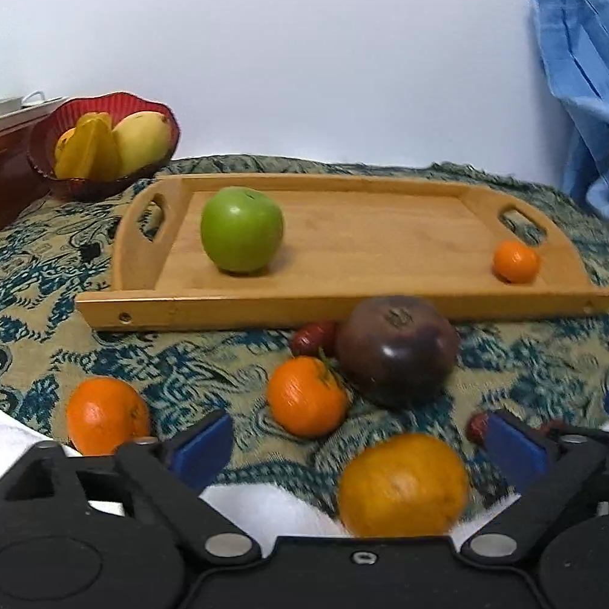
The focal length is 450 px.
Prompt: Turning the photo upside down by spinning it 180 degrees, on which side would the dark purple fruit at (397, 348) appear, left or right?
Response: left

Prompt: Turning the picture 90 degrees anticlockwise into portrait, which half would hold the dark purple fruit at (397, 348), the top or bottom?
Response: top

